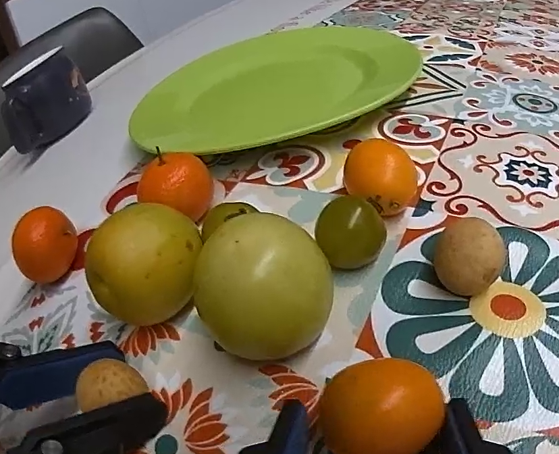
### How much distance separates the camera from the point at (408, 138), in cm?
Approximately 23.5 cm.

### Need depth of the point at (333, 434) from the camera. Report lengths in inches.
Approximately 4.0 in.

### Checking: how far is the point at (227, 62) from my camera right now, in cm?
Approximately 37.2 cm.

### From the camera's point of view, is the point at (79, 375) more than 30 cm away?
No.

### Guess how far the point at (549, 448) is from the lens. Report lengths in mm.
Approximately 96 mm.

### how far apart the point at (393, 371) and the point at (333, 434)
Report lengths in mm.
Approximately 24 mm.

